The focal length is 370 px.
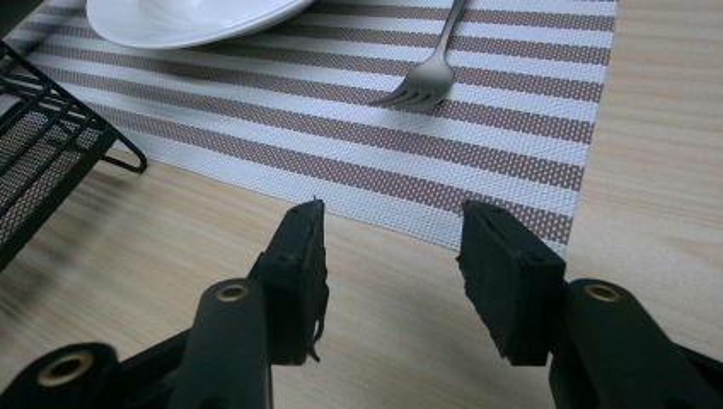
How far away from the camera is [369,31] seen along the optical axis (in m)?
0.212

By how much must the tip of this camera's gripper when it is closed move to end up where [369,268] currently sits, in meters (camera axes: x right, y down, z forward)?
(-0.006, 0.018, 0.029)

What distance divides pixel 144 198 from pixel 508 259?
7.09 inches

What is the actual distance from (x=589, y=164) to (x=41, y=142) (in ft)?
0.987

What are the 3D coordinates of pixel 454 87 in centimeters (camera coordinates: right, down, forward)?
(4.4, -5.5, 17.6)

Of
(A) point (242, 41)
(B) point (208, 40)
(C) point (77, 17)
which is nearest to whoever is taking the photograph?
(B) point (208, 40)

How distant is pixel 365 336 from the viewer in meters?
0.129

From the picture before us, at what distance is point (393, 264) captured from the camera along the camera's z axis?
0.140 meters

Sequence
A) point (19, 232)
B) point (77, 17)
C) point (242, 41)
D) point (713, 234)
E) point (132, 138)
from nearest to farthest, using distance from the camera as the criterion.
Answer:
point (713, 234), point (19, 232), point (132, 138), point (242, 41), point (77, 17)

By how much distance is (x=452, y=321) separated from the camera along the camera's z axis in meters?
0.125

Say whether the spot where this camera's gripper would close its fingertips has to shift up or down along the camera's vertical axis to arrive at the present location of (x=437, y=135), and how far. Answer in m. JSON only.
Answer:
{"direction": "up", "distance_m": 0.037}

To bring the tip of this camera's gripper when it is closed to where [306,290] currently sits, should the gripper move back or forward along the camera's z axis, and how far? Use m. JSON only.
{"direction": "back", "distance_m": 0.041}

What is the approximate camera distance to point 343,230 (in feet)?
0.497

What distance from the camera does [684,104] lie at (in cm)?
14.5

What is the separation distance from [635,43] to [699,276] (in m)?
0.109

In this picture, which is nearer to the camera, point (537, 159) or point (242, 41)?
point (537, 159)

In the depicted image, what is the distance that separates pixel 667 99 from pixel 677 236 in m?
0.061

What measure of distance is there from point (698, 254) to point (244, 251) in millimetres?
162

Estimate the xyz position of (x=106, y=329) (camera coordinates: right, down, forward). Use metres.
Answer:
(-0.107, 0.053, 0.154)

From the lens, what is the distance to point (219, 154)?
190 mm

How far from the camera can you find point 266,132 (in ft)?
0.622

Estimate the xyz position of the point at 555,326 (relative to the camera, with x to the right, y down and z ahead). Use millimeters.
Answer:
(38, 24, 71)

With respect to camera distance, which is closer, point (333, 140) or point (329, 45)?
point (333, 140)

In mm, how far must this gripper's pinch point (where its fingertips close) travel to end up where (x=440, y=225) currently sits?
37

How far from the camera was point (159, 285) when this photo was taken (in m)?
0.159

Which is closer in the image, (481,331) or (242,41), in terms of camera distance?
(481,331)
